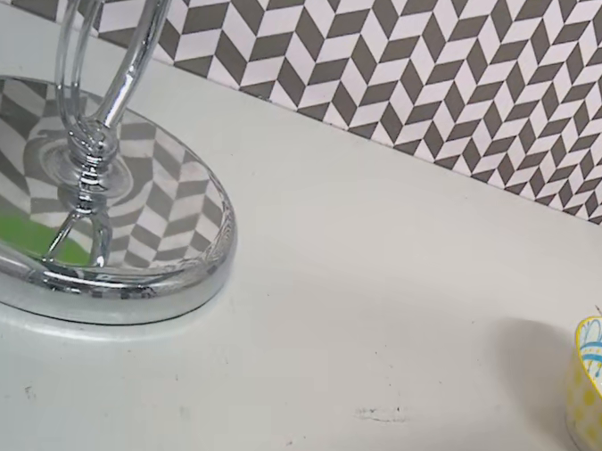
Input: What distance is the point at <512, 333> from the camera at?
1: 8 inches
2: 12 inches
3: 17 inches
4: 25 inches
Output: 3
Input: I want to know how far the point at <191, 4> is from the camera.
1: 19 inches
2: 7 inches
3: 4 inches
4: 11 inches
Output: 1
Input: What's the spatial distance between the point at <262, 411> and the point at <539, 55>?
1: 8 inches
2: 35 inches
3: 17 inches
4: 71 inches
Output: 3
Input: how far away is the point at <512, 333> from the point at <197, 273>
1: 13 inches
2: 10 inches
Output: 2
